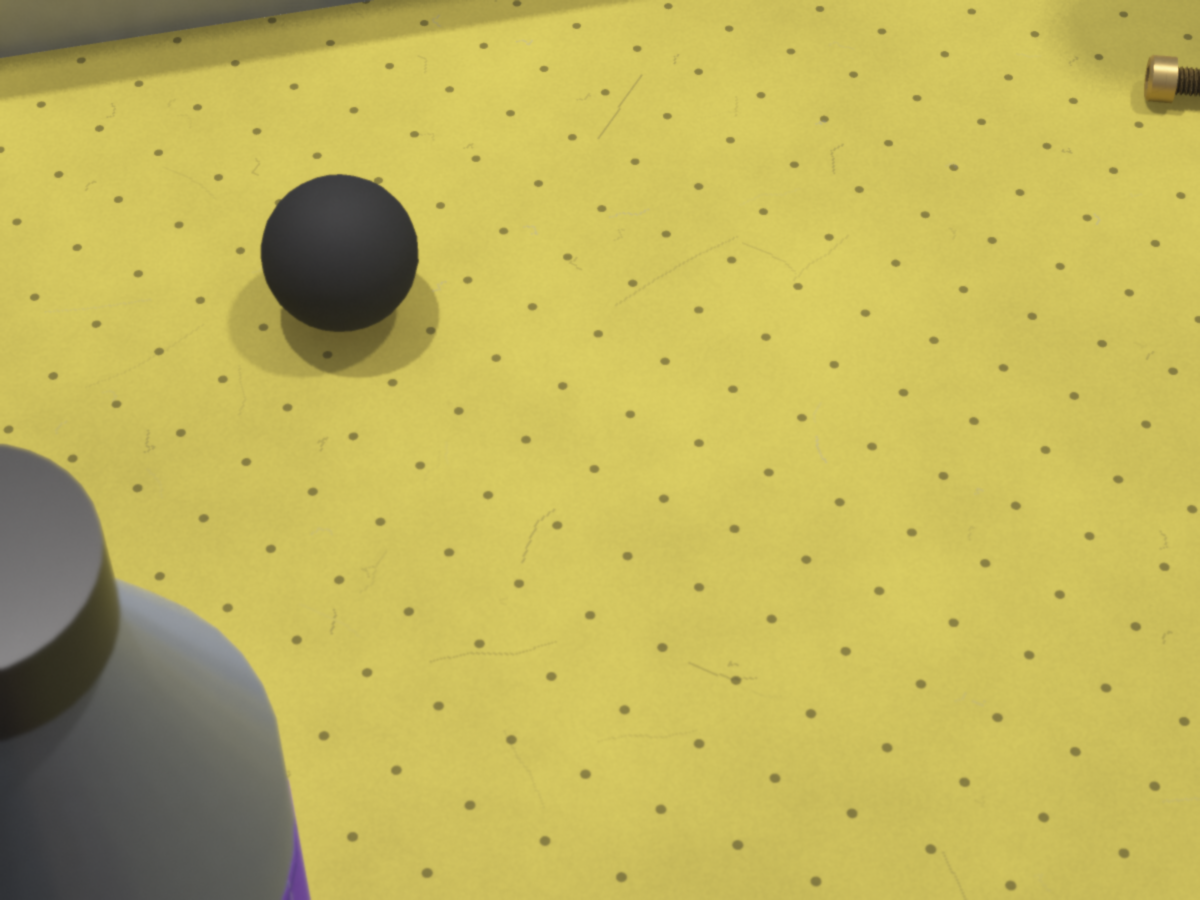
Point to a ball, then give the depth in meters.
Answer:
(339, 253), 0.469 meters

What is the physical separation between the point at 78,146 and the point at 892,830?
0.703ft

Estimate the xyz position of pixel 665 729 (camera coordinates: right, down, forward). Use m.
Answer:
(0.011, 0.047, 0.440)

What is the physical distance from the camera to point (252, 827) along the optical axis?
0.303m

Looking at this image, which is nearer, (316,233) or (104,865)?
(104,865)

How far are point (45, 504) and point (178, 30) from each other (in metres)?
0.279

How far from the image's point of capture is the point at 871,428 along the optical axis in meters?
0.478

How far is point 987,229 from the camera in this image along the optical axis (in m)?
0.507

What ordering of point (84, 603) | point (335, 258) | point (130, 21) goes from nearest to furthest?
point (84, 603), point (335, 258), point (130, 21)

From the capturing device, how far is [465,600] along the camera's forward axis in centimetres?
45.5

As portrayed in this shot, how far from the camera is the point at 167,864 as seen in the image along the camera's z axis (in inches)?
11.54

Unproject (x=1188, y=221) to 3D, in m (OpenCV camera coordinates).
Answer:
(0.114, -0.044, 0.508)

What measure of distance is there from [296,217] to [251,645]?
0.079 meters

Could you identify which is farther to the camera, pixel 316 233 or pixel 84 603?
pixel 316 233

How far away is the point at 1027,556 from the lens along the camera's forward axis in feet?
1.513

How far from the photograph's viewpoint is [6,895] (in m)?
0.286

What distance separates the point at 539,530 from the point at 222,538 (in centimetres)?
5.6

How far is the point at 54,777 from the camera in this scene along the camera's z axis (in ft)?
0.924
